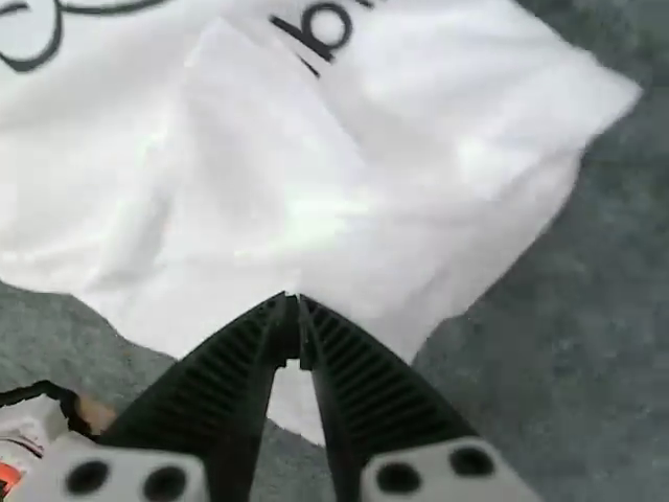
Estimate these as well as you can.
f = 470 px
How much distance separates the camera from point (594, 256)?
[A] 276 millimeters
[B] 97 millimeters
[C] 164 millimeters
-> [C] 164 millimeters
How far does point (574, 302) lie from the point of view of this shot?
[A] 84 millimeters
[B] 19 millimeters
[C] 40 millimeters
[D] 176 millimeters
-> [D] 176 millimeters
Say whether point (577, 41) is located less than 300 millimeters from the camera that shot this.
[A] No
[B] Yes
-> [B] Yes
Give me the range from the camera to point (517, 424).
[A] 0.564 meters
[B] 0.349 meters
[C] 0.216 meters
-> [C] 0.216 meters
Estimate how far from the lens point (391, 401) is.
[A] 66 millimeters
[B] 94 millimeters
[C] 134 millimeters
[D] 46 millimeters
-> [B] 94 millimeters
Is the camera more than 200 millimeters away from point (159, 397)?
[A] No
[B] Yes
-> [A] No
